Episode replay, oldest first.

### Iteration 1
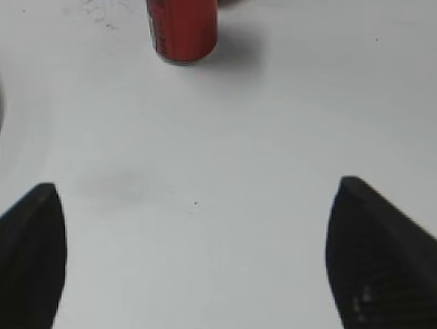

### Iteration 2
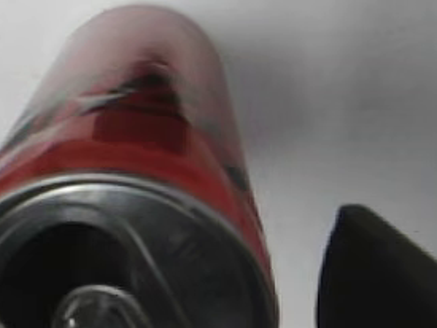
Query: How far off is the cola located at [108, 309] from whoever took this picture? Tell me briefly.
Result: Around 0.119 metres.
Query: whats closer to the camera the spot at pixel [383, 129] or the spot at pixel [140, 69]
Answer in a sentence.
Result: The spot at pixel [140, 69] is nearer the lens.
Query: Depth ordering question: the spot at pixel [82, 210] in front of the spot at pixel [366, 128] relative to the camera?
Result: yes
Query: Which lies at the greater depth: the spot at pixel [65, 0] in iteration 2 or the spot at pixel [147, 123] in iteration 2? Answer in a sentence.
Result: I think the spot at pixel [65, 0] in iteration 2.
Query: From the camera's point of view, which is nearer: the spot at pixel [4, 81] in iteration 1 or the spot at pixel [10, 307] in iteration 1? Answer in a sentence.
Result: The spot at pixel [10, 307] in iteration 1 is closest.
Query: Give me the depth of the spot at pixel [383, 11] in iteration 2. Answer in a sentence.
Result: The spot at pixel [383, 11] in iteration 2 sits about 0.246 metres away.
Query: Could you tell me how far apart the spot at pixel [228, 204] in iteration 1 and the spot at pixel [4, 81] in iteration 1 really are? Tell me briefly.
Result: About 0.206 metres apart.
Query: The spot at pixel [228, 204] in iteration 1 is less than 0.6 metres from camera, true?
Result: yes
